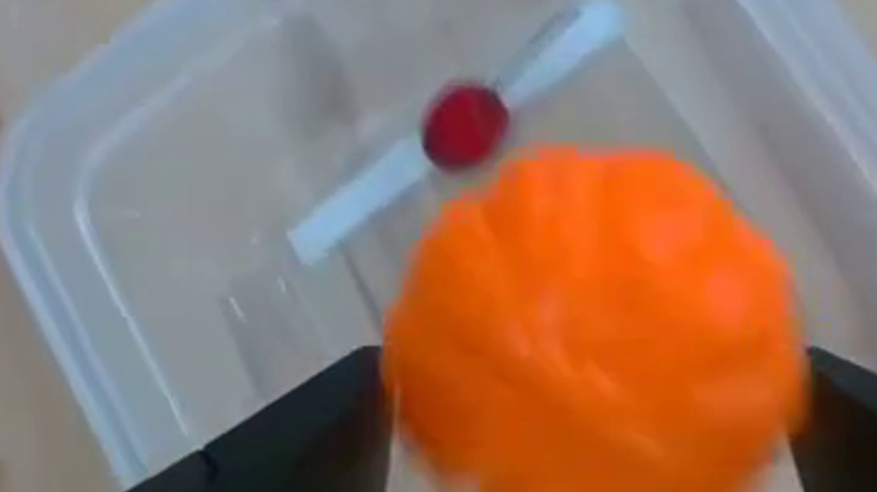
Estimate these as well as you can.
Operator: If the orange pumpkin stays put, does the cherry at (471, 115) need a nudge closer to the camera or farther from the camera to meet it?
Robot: closer
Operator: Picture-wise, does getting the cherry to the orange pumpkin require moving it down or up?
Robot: down
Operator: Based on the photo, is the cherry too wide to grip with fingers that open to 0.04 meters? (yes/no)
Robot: no
